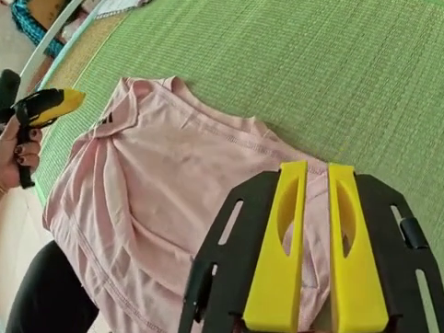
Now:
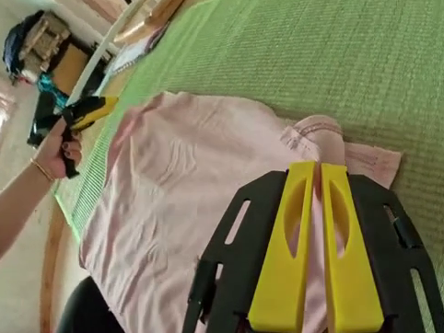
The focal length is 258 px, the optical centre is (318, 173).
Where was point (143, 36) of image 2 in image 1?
out of view
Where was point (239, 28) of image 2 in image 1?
[251, 17]
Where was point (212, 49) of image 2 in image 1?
[218, 29]
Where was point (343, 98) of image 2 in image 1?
[349, 134]
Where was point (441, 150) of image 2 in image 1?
[423, 205]
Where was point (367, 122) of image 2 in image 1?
[367, 164]
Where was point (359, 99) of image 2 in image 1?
[364, 139]
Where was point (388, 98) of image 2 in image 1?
[389, 146]
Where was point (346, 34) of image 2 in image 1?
[363, 66]
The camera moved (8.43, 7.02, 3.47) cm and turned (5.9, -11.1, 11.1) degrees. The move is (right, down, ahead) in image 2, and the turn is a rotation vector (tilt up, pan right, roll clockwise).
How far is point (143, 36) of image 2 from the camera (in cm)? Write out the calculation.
Same point in image 1: out of view, so can't triangulate
Estimated depth: about 84.9 cm
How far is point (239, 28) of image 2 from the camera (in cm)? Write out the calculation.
Same point in image 1: (251, 17)
Lens distortion: too large to triangulate
Estimated depth: about 56.3 cm
